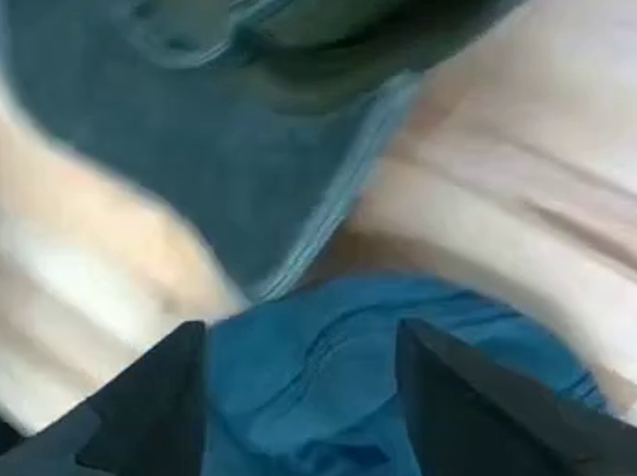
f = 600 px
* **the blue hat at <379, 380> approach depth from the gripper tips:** 10.2 centimeters.
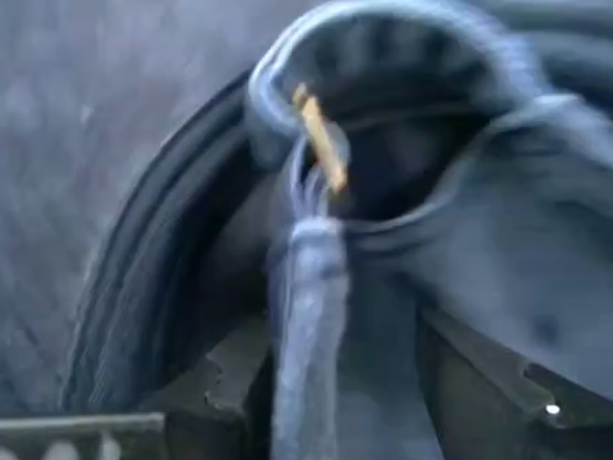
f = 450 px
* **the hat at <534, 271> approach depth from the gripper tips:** 2.8 centimeters.
